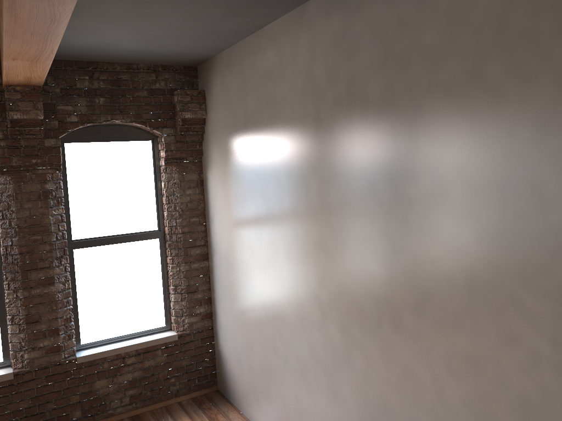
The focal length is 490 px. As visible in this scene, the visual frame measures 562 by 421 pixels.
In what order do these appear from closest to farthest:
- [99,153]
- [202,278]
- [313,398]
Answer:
[313,398] → [99,153] → [202,278]

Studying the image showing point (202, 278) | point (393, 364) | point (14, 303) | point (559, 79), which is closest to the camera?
point (559, 79)

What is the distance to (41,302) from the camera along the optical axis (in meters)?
4.31

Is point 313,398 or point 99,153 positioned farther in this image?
point 99,153

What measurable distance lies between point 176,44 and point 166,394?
339 centimetres

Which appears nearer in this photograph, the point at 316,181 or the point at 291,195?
the point at 316,181

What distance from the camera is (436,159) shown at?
91.7 inches

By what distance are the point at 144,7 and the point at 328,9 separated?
1.16m

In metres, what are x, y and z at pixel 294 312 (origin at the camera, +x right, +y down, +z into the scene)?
(0.10, 0.93, 3.62)

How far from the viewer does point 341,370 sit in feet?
10.3

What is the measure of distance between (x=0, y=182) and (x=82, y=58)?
129cm

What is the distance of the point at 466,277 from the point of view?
2229 mm

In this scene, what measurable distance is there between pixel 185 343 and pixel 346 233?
275 cm

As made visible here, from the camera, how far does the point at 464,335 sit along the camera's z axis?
2264 millimetres

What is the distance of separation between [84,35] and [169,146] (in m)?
1.45

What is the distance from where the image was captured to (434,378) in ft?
8.03

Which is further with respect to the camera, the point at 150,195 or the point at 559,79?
the point at 150,195

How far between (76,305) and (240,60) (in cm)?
276

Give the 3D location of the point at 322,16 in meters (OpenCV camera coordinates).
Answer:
(0.26, -1.07, 3.03)

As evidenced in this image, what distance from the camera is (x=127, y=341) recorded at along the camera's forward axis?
479 centimetres

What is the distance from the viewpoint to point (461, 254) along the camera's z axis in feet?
7.35

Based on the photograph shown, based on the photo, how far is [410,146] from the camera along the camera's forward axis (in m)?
2.47

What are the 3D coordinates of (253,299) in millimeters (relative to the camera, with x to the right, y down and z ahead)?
(-241, 971, 4227)
